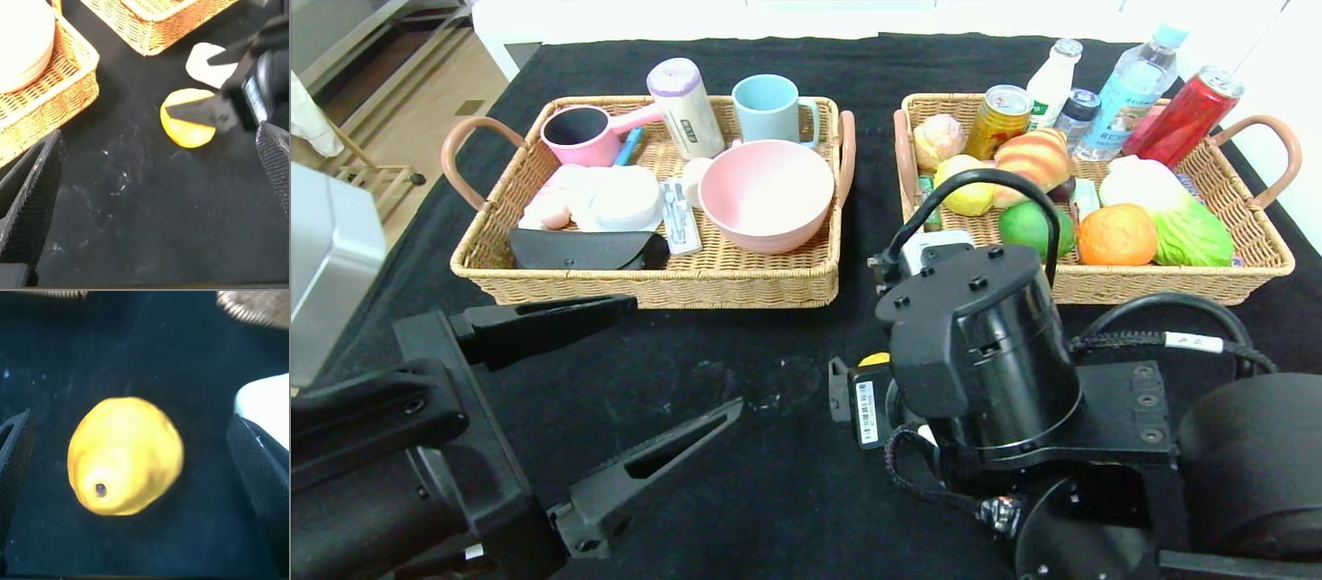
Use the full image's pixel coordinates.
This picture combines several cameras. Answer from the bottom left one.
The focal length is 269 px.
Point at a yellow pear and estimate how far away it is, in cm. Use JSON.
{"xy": [125, 456], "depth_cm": 12.6}
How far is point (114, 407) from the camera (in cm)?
14.8
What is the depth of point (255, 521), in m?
0.184
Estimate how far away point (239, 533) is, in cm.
18.4
